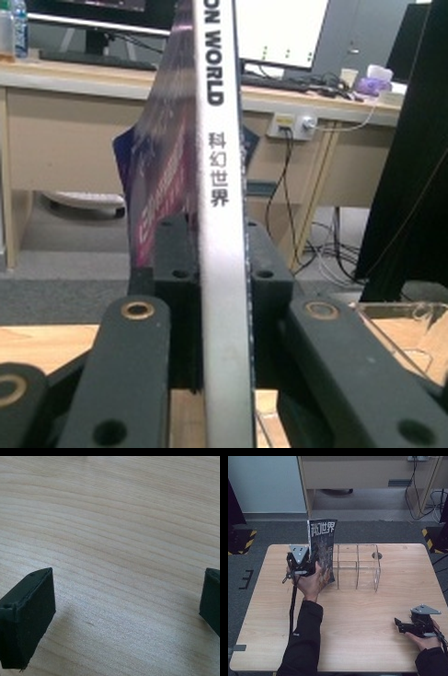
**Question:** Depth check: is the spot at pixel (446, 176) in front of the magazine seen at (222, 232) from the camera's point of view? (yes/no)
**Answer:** no

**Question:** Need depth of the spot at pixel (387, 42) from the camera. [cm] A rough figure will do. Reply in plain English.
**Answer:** The camera is 361 cm from the spot at pixel (387, 42).

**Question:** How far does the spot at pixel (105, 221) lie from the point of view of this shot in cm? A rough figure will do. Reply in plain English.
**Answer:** Its depth is about 191 cm.

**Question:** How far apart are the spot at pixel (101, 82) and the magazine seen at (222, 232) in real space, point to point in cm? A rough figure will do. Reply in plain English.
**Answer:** About 130 cm, straight-line.

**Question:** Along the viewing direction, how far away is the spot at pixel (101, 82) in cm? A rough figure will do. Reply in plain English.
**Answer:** I'd estimate 123 cm.

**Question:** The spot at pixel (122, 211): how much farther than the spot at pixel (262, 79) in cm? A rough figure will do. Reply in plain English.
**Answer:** My estimate is 31 cm.

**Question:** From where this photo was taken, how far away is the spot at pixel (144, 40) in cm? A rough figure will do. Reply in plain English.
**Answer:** Depth: 169 cm.

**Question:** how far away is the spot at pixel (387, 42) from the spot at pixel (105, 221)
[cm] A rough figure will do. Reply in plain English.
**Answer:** They're about 298 cm apart.

